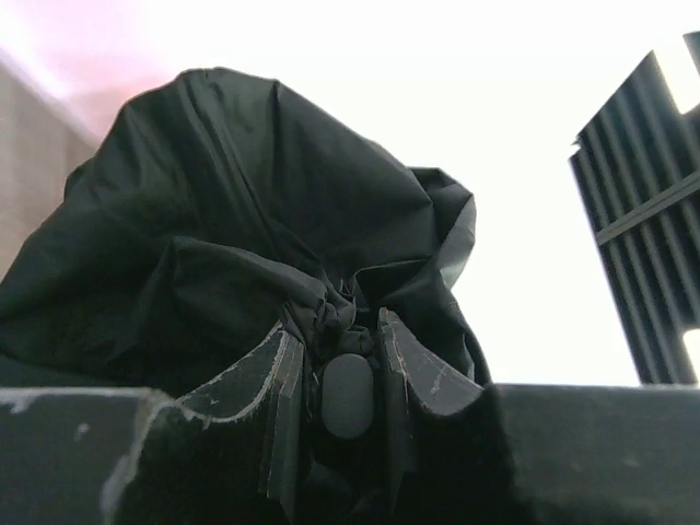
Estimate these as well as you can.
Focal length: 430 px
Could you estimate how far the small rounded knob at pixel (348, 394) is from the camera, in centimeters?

About 11.0 cm

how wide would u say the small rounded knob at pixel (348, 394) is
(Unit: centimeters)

About 1.3 cm

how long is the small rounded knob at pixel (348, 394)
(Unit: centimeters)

About 2.2 cm

